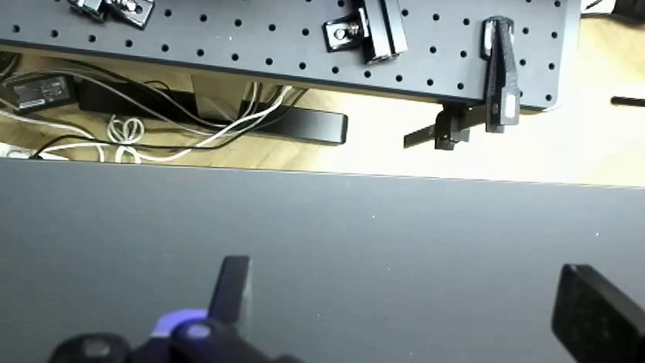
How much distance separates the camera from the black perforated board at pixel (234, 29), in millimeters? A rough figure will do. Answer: 564
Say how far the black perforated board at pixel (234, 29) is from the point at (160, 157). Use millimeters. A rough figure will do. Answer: 898
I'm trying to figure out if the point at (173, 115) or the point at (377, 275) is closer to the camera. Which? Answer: point at (377, 275)
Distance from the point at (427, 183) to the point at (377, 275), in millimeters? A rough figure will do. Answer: 110
